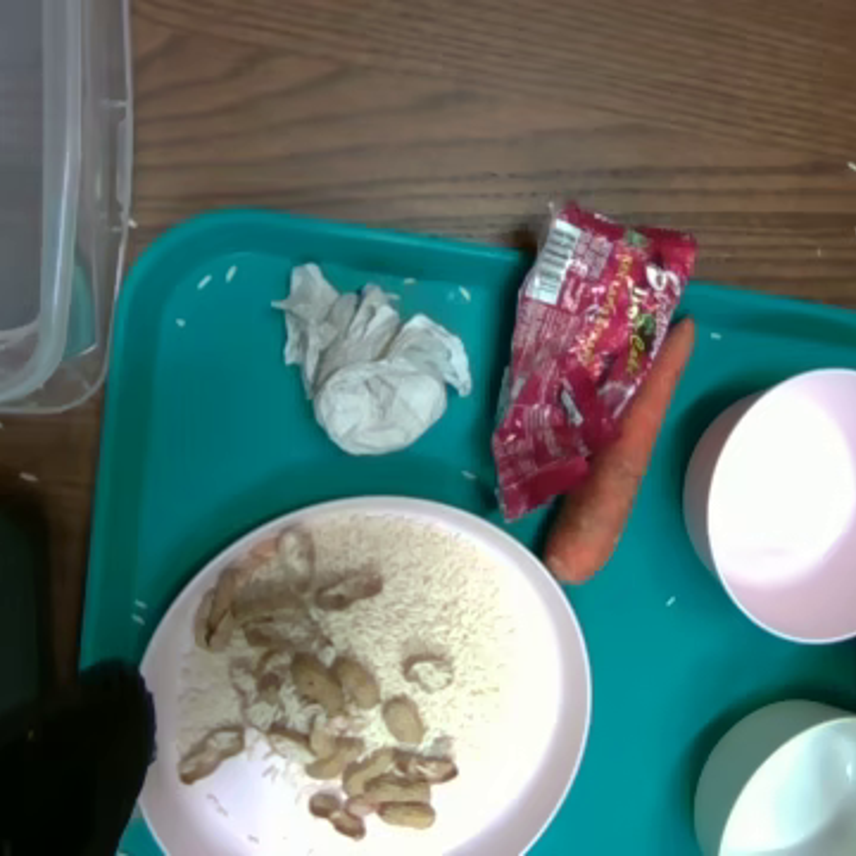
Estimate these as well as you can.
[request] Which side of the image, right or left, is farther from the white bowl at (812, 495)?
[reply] Left
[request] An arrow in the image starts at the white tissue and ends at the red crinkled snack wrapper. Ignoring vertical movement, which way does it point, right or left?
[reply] Right
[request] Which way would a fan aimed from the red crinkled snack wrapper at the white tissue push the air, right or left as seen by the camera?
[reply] Left
